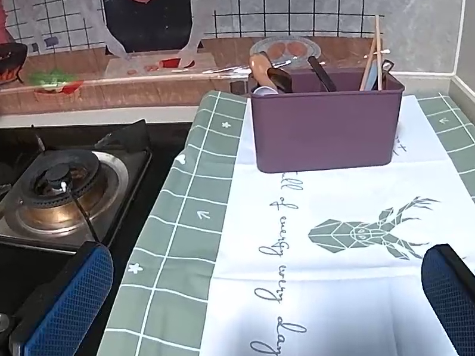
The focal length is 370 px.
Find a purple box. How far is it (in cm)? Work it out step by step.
Pixel: (309, 129)
Opposite edges: (252, 123), (398, 115)
Span in the image = √((398 - 252)² + (123 - 115)²) = 146 px
Real span ≈ 18.1 cm
Depth = focal length × real span / span in the image = 370 × 18.1 / 146 = 45.9 cm
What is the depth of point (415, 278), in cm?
31.0
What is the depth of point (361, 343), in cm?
25.7
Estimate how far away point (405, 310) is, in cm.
27.9
